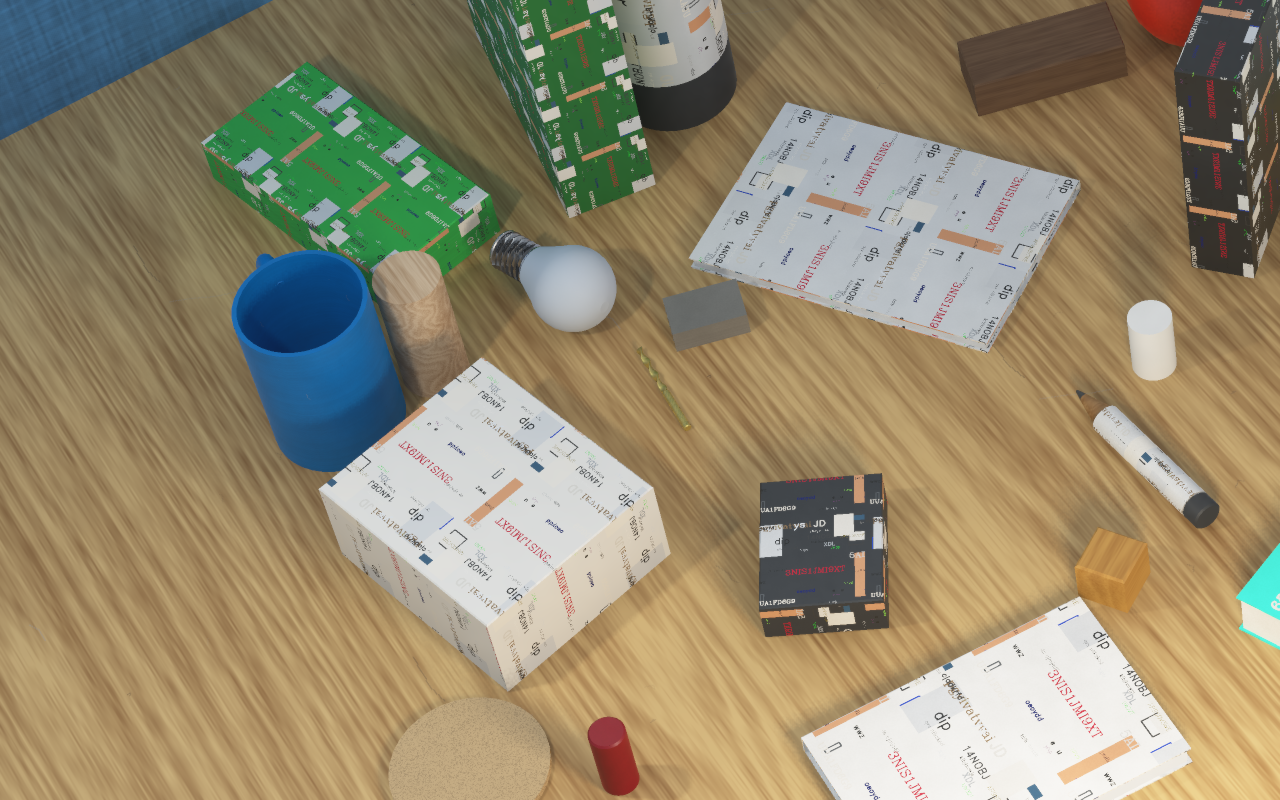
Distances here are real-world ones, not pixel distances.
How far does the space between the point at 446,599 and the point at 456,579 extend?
0.50 inches

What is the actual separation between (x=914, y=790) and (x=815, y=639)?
127mm

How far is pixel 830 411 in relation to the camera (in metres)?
2.381

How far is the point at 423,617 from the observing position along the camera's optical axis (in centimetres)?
232.7

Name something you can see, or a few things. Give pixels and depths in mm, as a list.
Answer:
- cylinder (1151, 340): 2328 mm

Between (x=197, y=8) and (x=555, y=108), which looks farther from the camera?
(x=197, y=8)

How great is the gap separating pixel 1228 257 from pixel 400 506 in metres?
0.503

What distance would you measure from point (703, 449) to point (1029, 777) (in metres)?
0.310

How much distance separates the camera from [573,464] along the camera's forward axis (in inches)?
90.75

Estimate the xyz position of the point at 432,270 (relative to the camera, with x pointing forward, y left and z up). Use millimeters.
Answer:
(2383, 120, 75)

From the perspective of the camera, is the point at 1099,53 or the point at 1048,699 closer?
the point at 1048,699

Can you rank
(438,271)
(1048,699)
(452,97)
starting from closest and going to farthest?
(1048,699) → (438,271) → (452,97)

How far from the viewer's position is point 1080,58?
8.157ft

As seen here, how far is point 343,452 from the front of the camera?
240.1 cm

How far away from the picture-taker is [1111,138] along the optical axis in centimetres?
247.8

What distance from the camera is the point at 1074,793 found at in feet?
7.133

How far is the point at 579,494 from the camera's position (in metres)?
2.291

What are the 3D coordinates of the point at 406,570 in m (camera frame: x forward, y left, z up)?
(2.294, 0.130, -0.095)
